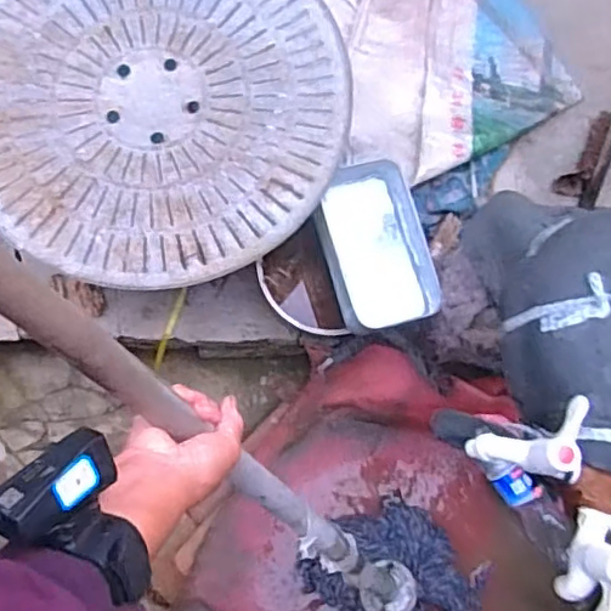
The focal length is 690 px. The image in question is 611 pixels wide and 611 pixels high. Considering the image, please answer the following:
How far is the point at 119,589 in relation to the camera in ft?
1.13

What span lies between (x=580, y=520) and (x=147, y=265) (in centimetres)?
54.9

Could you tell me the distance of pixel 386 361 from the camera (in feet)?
3.24

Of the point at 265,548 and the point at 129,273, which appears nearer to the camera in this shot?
the point at 129,273

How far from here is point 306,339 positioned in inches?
39.63

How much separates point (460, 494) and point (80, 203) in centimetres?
65.8

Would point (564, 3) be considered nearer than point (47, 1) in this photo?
No

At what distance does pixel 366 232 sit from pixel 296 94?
20.5 centimetres

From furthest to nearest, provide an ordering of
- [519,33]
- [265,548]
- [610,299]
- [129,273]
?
[519,33] > [265,548] > [129,273] > [610,299]

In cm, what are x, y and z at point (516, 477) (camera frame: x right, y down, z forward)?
(27.9, 22.9, 94.0)

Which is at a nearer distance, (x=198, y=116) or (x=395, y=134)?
(x=198, y=116)

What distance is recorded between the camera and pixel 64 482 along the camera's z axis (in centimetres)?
34.3

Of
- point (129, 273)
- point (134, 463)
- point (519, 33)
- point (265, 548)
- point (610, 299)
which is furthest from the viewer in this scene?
point (519, 33)

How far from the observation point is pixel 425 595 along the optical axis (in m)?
0.90

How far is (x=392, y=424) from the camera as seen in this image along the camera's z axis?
100.2 cm

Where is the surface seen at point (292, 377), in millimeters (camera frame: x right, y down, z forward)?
(-24, 117, 1134)

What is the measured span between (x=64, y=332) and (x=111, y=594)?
137 millimetres

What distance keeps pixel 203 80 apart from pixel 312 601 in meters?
0.71

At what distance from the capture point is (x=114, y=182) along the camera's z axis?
34.37 inches

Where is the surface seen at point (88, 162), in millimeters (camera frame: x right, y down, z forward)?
(-281, -185, 876)

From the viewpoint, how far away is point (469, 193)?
3.332 ft

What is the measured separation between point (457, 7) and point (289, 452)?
72.2 centimetres

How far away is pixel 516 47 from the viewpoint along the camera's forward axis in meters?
1.07
